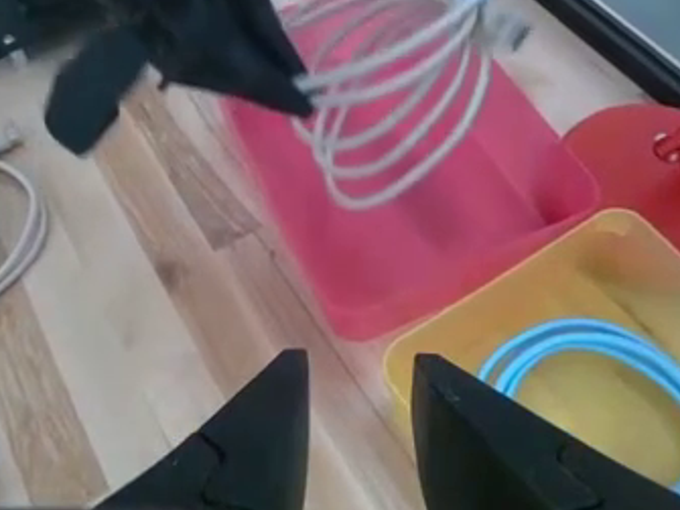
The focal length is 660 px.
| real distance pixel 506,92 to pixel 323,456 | 27.8cm |
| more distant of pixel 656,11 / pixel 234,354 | pixel 656,11 |
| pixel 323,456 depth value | 40.2cm |
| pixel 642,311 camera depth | 43.8cm |
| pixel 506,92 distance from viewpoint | 47.3cm |
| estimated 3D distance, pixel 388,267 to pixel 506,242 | 8.4cm |
